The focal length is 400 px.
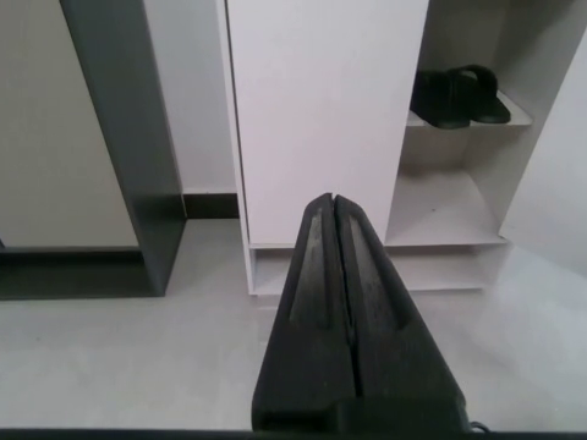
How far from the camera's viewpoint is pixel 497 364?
2.234 ft

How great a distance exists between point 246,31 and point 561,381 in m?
0.738

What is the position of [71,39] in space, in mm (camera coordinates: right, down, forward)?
(-271, -221, 492)

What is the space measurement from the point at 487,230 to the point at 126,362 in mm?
685

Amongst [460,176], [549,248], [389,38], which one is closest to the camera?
[389,38]

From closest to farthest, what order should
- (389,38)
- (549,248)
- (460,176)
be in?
(389,38), (549,248), (460,176)

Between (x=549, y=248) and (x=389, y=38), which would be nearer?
(x=389, y=38)

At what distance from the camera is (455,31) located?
2.444ft

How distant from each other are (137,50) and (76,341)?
1.693 feet

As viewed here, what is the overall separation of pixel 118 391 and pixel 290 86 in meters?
0.540

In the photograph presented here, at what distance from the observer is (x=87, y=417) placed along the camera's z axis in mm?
603

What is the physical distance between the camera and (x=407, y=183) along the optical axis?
848mm

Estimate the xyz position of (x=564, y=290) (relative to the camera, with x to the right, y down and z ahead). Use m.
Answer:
(0.561, 0.146, 0.804)

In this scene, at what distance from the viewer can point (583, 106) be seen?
54.8 cm

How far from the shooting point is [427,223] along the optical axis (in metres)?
0.757

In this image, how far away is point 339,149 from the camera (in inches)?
23.25

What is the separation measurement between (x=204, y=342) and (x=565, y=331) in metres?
0.672

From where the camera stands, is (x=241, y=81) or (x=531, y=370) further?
(x=531, y=370)

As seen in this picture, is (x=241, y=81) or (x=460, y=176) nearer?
(x=241, y=81)

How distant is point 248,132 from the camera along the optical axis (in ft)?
1.859

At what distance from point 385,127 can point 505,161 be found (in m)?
0.294

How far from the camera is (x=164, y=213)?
2.643 feet

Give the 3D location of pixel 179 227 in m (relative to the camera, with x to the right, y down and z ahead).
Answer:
(-0.258, 0.019, 0.908)
